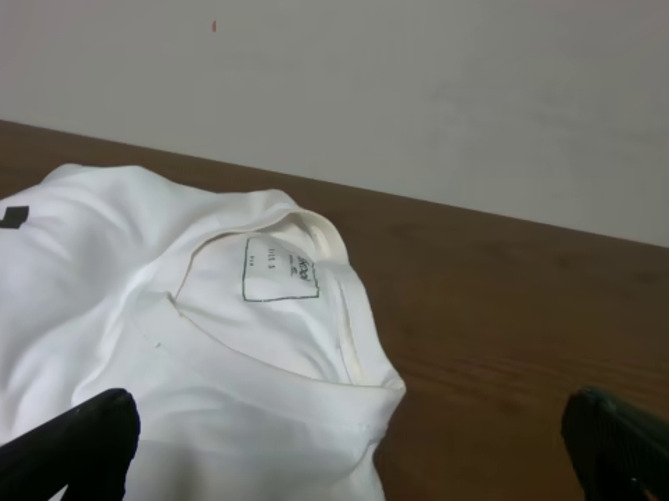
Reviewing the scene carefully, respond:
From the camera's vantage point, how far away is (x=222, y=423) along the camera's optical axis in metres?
0.178

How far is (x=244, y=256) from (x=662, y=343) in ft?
1.365

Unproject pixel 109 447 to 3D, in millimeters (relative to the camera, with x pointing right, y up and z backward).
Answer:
(-42, -37, -86)

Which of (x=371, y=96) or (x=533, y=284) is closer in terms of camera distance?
(x=533, y=284)

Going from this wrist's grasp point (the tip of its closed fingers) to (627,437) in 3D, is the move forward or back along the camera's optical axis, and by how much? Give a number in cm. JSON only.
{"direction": "back", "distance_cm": 2.2}

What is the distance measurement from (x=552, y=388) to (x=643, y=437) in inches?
12.40

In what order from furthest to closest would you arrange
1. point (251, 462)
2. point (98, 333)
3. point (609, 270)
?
point (609, 270) → point (98, 333) → point (251, 462)

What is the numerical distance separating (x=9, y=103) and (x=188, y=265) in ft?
1.731

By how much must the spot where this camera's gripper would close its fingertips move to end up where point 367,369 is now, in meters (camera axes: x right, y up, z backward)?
(0.014, -0.027, -0.134)

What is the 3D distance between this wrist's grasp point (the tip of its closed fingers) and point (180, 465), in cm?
10.6

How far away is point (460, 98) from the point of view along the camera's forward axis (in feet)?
1.795

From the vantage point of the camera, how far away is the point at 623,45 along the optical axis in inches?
19.73

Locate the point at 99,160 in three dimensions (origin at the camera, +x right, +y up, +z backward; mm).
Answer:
(-286, 109, -560)

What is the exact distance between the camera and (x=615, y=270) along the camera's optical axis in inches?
21.09

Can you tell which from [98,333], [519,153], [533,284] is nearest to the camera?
[98,333]

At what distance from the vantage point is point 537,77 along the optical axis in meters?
0.526

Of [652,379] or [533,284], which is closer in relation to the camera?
[652,379]

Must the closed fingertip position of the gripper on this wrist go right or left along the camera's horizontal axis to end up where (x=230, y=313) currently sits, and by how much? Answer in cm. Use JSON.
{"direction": "left", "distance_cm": 5.4}

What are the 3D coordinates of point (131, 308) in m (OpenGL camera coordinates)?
(-0.097, -0.028, -0.220)

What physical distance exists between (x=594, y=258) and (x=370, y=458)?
1.596 feet

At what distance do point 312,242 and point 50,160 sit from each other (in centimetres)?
41.3

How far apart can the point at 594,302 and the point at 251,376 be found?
41.4 cm

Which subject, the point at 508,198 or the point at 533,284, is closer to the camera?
the point at 533,284

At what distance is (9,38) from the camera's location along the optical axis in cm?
55.7

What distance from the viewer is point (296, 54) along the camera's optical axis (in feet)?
1.766

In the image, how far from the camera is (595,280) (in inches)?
19.98

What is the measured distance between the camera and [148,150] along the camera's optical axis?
1.993 feet
